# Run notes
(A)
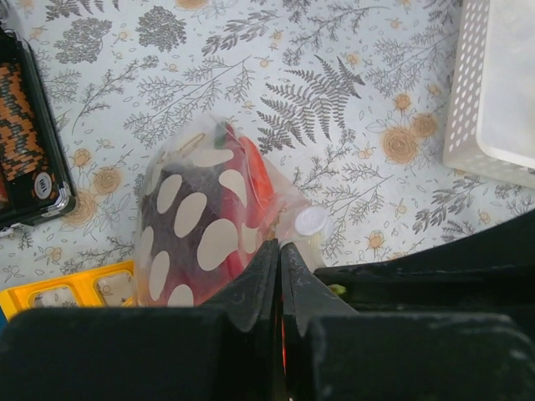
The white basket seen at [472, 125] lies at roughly 348 millimeters from the camera.
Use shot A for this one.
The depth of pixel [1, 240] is 380 millimeters.
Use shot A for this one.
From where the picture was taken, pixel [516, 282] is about 90 millimeters away.
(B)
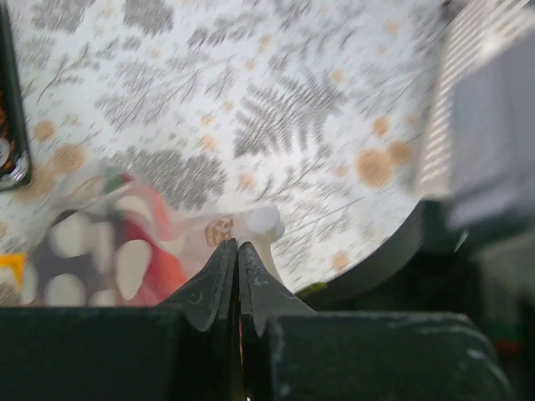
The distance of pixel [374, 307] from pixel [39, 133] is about 358 millimeters.
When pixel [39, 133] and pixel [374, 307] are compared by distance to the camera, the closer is pixel [374, 307].
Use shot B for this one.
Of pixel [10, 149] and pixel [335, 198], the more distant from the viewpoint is pixel [335, 198].
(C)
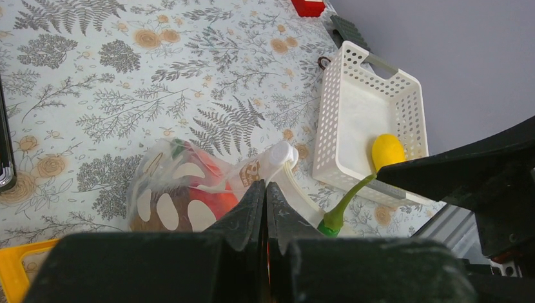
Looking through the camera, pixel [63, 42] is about 406 millimeters away.
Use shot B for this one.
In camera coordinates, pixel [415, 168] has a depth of 443 millimeters.
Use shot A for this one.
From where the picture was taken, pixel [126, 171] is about 399 millimeters away.
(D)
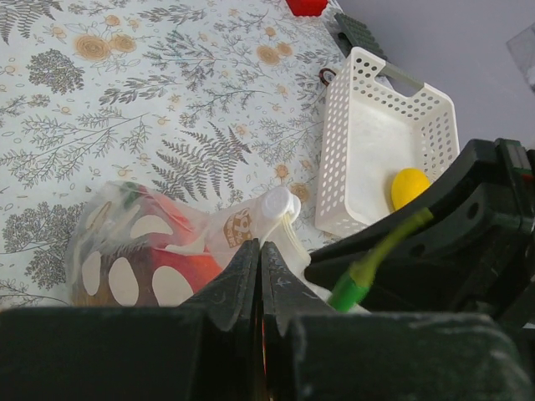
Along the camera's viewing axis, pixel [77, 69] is 431 millimeters out.
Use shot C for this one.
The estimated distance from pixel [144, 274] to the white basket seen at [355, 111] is 620 millimeters.
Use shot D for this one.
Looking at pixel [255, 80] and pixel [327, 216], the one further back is pixel [255, 80].
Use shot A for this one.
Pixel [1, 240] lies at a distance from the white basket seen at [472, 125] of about 494 millimeters.
